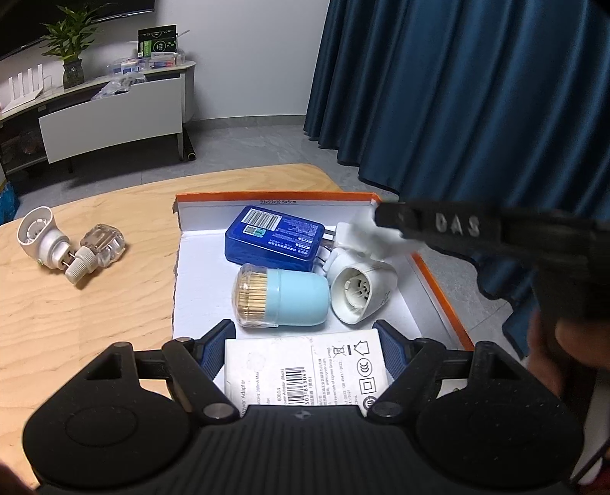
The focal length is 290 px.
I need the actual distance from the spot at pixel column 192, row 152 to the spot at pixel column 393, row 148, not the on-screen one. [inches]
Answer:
33.2 inches.
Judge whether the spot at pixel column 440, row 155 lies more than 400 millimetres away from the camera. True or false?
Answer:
True.
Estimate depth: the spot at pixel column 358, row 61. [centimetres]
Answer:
110.8 centimetres.
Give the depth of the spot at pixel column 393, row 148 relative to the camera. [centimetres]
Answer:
106.9 centimetres.
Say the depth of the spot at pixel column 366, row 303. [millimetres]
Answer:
214 millimetres.
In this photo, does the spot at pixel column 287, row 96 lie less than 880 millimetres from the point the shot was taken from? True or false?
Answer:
False.
